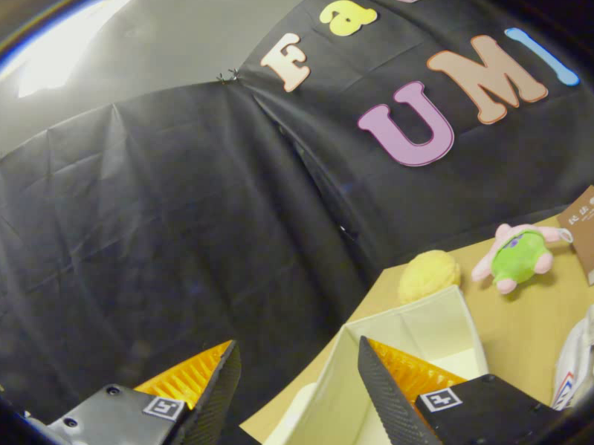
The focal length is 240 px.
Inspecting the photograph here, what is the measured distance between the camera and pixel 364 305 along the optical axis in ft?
2.264

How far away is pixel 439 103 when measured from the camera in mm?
655

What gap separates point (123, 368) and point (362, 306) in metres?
0.750

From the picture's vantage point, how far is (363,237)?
3.467ft

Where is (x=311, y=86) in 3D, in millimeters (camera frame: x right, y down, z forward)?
(62, -720, 954)

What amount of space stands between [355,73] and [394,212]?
27.21 inches

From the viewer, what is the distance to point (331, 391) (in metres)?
0.230

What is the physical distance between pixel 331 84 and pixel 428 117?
439mm

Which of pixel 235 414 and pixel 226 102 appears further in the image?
pixel 226 102

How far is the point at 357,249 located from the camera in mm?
1065

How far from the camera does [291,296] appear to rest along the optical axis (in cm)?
76.2

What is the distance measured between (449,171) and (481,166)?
13.1cm

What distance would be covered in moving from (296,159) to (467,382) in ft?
3.581

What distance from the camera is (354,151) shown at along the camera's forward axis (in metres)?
0.970

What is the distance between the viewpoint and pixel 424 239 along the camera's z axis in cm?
90.1

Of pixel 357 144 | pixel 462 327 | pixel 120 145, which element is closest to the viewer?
pixel 462 327

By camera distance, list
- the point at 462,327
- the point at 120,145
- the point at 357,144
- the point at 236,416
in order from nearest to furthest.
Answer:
1. the point at 462,327
2. the point at 236,416
3. the point at 120,145
4. the point at 357,144

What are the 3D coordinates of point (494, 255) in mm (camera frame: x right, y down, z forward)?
(409, 62, 379)

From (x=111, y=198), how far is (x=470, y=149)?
3.953ft

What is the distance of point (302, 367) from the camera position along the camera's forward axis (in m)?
0.654

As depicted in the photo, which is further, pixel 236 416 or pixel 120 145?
pixel 120 145

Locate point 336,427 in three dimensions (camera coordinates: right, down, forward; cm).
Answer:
(4.9, 28.4, 19.1)
